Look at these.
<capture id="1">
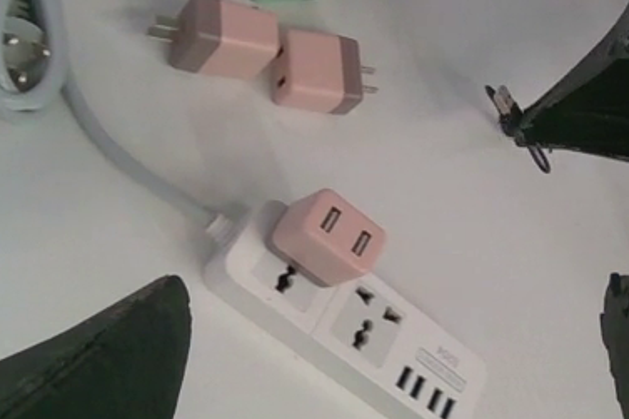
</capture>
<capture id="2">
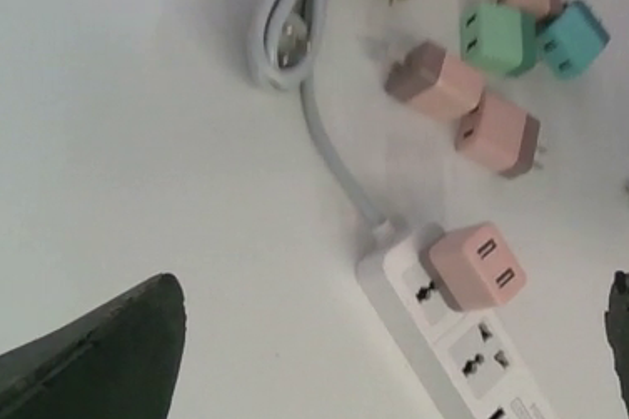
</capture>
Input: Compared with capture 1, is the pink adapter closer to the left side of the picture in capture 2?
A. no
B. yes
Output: A
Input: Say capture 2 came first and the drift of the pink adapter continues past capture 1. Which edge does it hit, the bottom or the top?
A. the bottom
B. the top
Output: B
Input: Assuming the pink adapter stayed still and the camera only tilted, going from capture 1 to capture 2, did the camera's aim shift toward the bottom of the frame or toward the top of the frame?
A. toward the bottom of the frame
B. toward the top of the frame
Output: B
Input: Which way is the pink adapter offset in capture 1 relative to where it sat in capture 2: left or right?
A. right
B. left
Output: B
